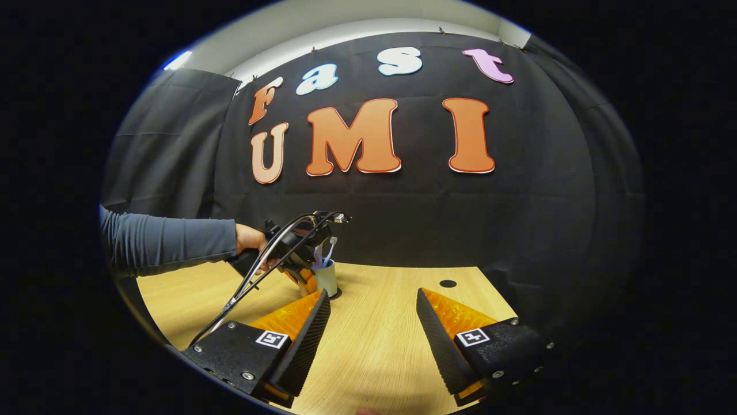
- How far does the camera sit from pixel (413, 133)?
A) 100 centimetres
B) 53 centimetres
- B
- What distance is pixel (415, 196) from the camera at?
A) 57 centimetres
B) 38 centimetres
C) 86 centimetres
- A
- I need the depth offset of pixel (523, 238) relative to pixel (397, 312), please.
A) 12 centimetres
B) 3 centimetres
C) 6 centimetres
- A
- Compare the depth of pixel (450, 159) and pixel (322, 129). Which is farther?
A) pixel (450, 159)
B) pixel (322, 129)
- B
- Is pixel (487, 231) less than 30 centimetres from the camera?
A) No
B) Yes
- A
- Between pixel (487, 231) and pixel (413, 133), how far is it?
A) 44 centimetres
B) 88 centimetres
- A
